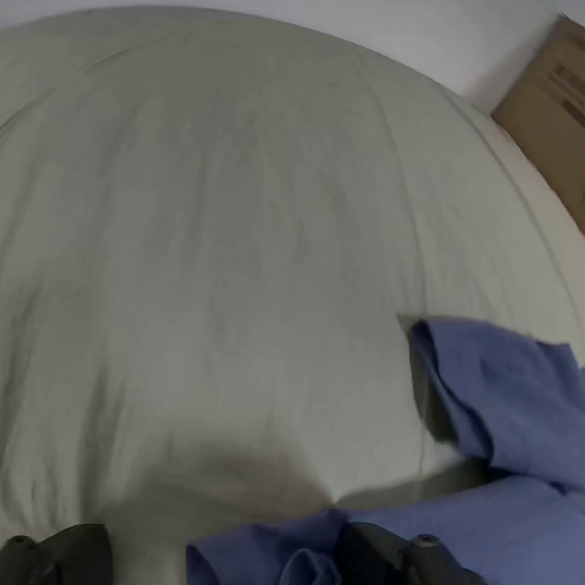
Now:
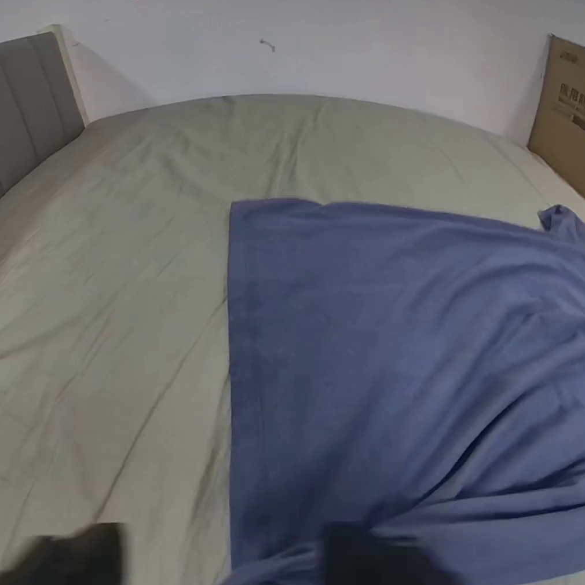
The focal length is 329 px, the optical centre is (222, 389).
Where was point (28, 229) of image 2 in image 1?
out of view
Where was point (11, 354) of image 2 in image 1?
out of view
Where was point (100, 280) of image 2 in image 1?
out of view
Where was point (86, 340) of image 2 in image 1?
out of view
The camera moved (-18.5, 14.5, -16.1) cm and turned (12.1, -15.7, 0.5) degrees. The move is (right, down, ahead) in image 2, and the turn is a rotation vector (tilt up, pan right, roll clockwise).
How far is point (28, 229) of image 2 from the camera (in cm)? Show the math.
Match in image 1: out of view, so can't triangulate
Depth: about 37.7 cm
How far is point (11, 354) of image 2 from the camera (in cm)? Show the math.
Match in image 1: out of view, so can't triangulate
Depth: about 24.8 cm
